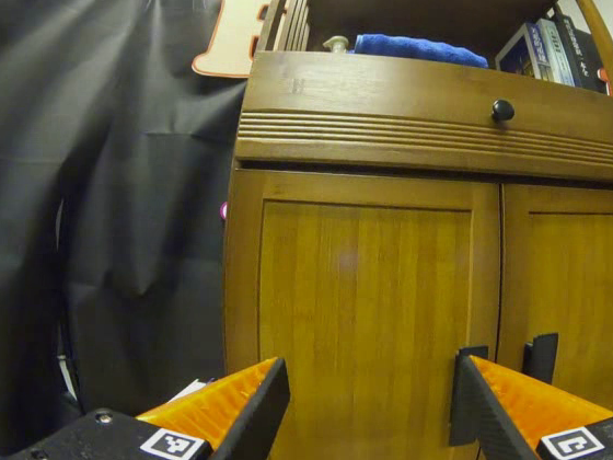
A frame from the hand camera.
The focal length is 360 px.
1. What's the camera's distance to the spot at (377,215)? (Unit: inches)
I'd say 13 inches.
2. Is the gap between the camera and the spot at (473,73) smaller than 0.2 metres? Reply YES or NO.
NO
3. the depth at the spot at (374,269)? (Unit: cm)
It's about 32 centimetres away.
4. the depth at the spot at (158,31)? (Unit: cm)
Its depth is about 70 centimetres.
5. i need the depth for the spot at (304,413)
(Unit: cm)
32 centimetres.
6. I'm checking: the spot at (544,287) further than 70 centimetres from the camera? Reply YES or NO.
NO
